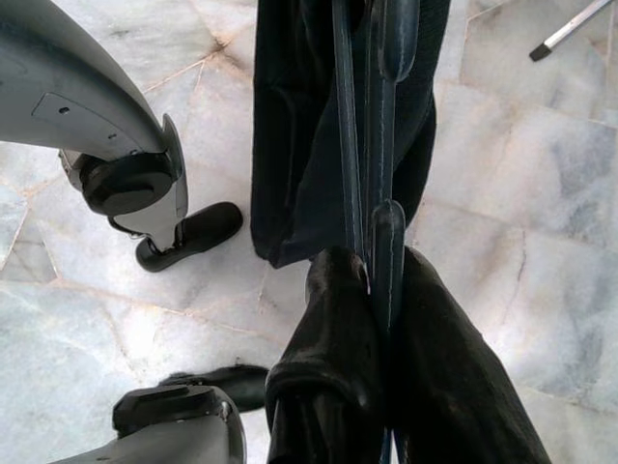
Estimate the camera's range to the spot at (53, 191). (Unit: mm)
About 681 mm

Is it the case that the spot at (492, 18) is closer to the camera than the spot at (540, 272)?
No

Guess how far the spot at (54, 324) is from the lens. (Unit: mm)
About 626 mm

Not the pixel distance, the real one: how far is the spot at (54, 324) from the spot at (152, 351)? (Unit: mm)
About 166 mm

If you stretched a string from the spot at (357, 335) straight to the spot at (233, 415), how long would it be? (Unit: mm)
About 315 mm

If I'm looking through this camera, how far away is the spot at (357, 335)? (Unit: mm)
About 61 mm

